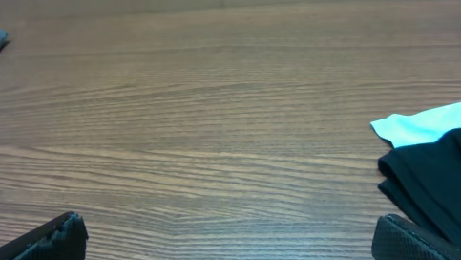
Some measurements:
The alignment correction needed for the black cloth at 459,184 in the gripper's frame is 19.1 centimetres right and 8.6 centimetres down.
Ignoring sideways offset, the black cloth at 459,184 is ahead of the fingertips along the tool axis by 13.9 centimetres.
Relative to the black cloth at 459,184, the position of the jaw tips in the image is lower.
